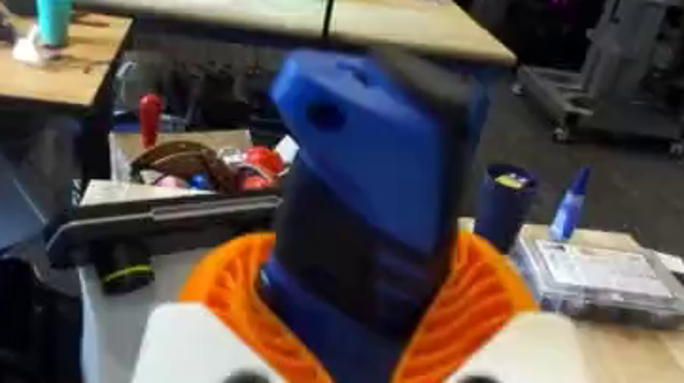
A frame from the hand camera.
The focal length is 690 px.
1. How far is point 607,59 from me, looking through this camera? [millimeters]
3971
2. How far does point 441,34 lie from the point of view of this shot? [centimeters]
228.1
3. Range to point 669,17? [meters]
4.117
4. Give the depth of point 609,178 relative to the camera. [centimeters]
356.4
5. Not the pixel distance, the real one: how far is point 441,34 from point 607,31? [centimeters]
209.8
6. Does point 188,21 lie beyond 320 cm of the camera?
No.
